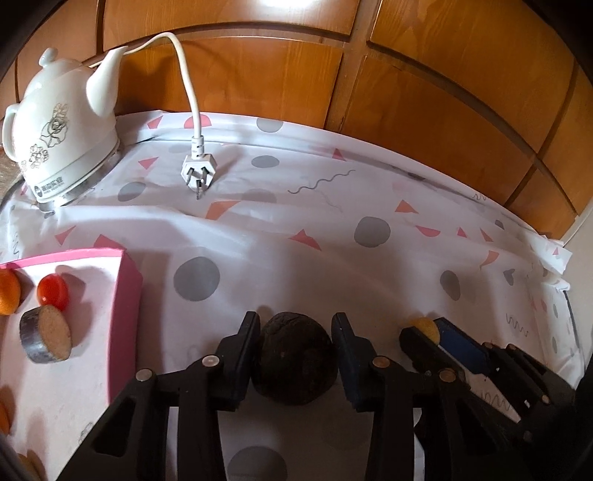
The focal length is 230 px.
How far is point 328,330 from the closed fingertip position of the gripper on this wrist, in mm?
23

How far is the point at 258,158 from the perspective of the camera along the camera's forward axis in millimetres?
231

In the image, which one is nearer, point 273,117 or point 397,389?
point 397,389

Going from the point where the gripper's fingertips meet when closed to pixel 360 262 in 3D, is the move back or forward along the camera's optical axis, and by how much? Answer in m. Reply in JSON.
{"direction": "forward", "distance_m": 0.035}

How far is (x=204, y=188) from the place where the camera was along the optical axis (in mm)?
188

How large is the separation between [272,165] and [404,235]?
0.488ft

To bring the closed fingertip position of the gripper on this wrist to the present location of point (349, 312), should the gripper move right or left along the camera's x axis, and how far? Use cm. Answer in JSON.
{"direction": "right", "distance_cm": 3.6}

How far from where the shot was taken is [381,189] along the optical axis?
234mm

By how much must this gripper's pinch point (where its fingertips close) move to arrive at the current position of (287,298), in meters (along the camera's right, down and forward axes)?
(-0.004, -0.010, 0.007)

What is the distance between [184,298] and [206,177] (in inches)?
4.50

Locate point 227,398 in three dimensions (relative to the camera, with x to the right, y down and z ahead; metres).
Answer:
(-0.022, 0.046, 0.063)

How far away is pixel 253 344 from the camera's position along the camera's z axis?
97 mm

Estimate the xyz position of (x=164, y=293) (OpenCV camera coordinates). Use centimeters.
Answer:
(-8.0, 2.2, 12.3)

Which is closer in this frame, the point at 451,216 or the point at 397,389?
the point at 397,389

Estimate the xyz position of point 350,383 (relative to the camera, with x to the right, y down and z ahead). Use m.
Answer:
(0.021, 0.048, 0.075)

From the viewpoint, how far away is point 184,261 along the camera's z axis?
0.452 feet

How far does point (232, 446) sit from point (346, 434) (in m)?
0.06

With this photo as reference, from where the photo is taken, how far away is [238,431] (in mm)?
87

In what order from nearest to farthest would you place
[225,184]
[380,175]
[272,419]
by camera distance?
[272,419] < [225,184] < [380,175]

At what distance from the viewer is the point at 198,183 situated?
7.27 inches

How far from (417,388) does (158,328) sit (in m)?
0.13

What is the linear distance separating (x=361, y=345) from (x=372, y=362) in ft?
0.04

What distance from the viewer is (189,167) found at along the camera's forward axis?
17.3 centimetres

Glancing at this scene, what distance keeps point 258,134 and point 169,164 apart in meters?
0.11

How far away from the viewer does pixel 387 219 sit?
0.17 m

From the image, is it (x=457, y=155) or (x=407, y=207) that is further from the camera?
(x=457, y=155)

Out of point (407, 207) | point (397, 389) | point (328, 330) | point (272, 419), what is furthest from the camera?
point (407, 207)
